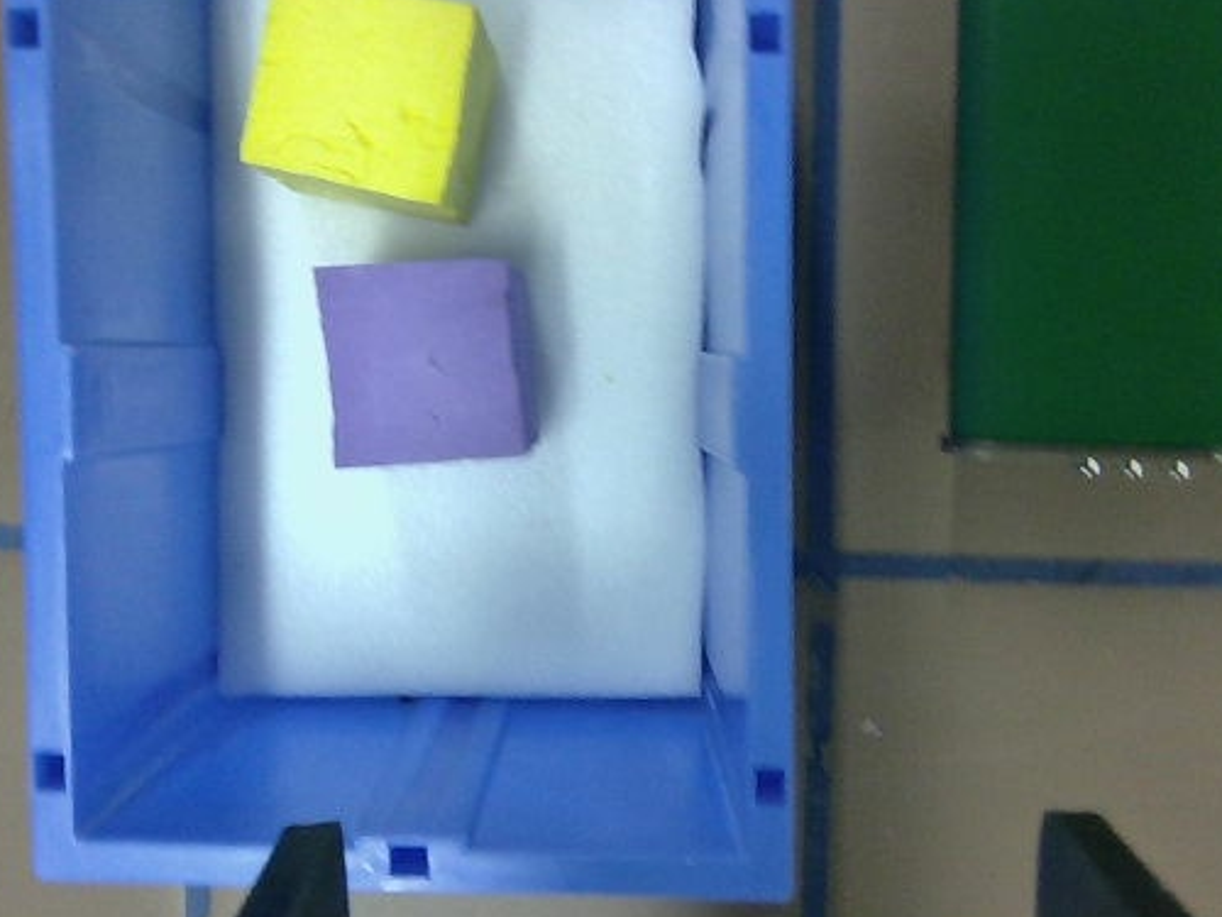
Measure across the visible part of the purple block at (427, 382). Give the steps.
Actual span: about 5.9 cm
Edges: (420, 263), (433, 461)
Apparent span = sqrt((433 - 420)^2 + (461 - 263)^2) = 198 px
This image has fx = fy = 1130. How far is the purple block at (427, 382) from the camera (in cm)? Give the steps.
Distance from the camera = focal length * actual span / apparent span = 1130 * 5.9 / 198 = 33.7 cm
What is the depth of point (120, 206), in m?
0.33
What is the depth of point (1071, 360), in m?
0.36
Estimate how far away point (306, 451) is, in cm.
39.8
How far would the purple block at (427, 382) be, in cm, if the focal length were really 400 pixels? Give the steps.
Distance from the camera = focal length * actual span / apparent span = 400 * 5.9 / 198 = 11.9 cm
